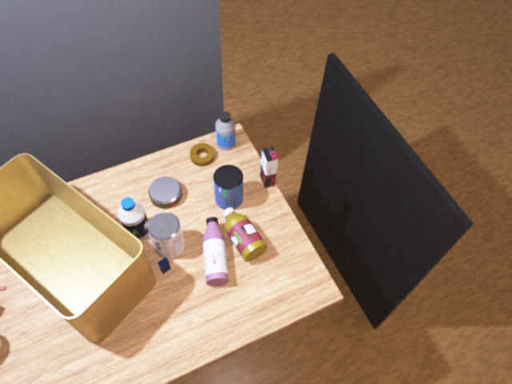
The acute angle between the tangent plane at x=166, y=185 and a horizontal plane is 0 deg.
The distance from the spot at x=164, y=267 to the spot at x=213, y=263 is 11.7 cm.
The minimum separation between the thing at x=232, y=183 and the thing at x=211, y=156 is 8.7 cm.
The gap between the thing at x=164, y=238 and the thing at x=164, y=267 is 1.4 cm.
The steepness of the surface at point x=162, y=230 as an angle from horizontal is 0 deg.
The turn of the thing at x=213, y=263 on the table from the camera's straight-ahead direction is 10 deg.
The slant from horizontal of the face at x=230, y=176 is 0 deg.
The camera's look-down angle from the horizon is 58 deg.
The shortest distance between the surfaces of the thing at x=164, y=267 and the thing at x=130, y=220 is 9.5 cm.
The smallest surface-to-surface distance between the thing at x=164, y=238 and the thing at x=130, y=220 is 2.5 cm.
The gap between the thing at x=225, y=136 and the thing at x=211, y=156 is 2.0 cm.
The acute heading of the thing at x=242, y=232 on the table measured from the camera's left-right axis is 58 deg.
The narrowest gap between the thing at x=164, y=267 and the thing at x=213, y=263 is 8.1 cm.
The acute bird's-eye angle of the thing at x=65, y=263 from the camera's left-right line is 38 deg.
